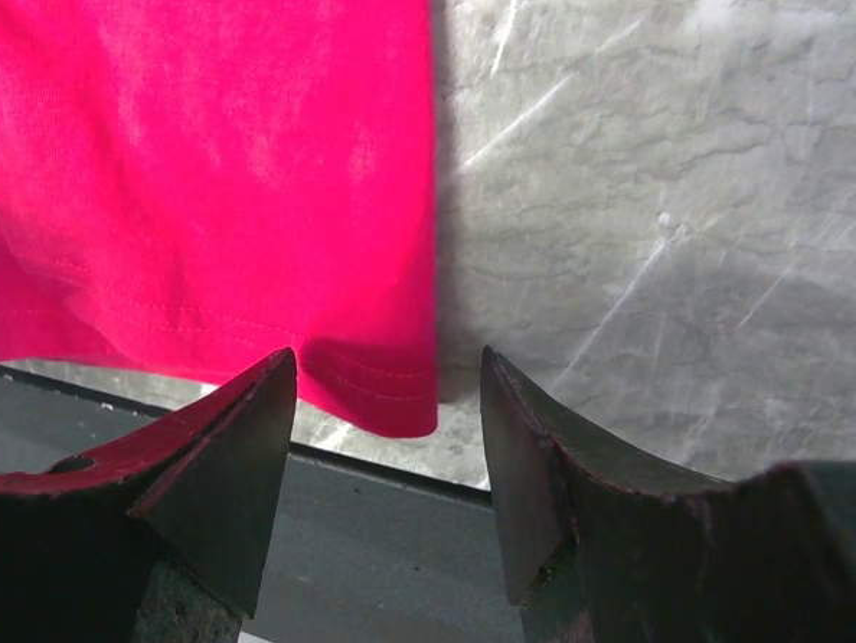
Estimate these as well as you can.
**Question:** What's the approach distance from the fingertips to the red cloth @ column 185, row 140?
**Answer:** 4.0 centimetres.

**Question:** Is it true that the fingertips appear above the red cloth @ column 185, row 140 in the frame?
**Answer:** No.

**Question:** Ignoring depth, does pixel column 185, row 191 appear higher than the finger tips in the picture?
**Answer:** Yes.

